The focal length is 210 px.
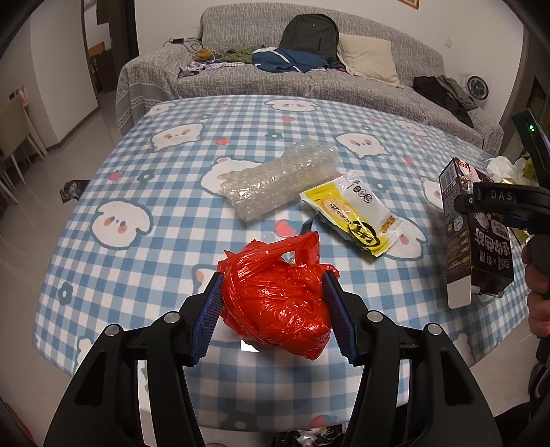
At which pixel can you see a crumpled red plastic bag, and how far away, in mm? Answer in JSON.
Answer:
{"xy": [278, 297], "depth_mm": 99}

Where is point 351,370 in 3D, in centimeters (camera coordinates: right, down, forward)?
(6.5, 12.4, 14.1)

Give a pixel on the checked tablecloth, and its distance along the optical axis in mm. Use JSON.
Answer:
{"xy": [153, 220], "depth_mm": 220}

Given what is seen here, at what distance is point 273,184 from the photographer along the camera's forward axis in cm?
21.3

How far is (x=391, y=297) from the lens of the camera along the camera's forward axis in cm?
18.3

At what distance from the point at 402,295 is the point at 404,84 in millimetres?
1647

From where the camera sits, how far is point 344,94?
31.42 inches

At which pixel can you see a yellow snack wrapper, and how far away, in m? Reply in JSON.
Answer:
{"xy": [358, 217], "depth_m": 0.233}

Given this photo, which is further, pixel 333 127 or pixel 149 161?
pixel 333 127

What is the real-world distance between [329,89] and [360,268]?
879mm

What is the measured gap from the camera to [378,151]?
342 millimetres

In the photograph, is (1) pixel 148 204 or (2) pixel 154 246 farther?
(1) pixel 148 204

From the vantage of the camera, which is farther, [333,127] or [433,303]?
[333,127]

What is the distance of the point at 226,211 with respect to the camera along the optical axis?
235 millimetres

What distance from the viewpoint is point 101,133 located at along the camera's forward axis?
1486 mm

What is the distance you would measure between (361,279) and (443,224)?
0.601ft

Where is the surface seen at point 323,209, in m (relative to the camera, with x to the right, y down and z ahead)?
(0.050, -0.014, 0.219)

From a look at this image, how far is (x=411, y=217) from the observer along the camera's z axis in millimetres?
250

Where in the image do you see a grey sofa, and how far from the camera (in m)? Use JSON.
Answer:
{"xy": [309, 81], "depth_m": 0.803}

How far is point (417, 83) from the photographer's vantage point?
3.437ft

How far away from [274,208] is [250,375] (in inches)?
6.49
